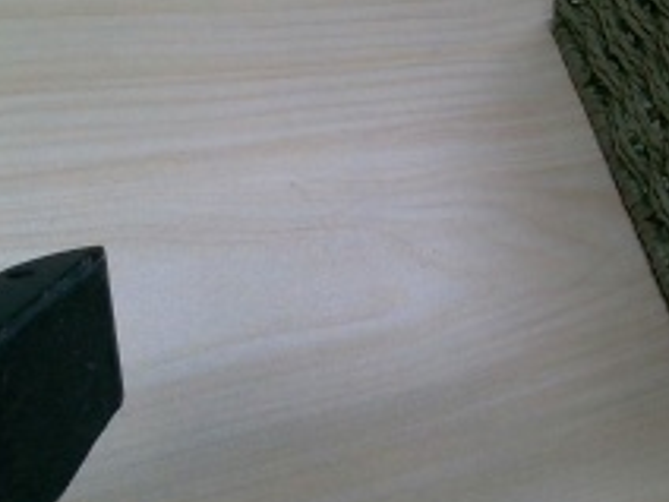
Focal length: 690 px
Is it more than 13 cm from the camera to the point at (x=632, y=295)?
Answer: yes
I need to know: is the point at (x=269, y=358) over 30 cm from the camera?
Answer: no
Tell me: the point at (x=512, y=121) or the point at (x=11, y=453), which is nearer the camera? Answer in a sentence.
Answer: In this photo, of the point at (x=512, y=121) and the point at (x=11, y=453), the one closer to the camera is the point at (x=11, y=453).
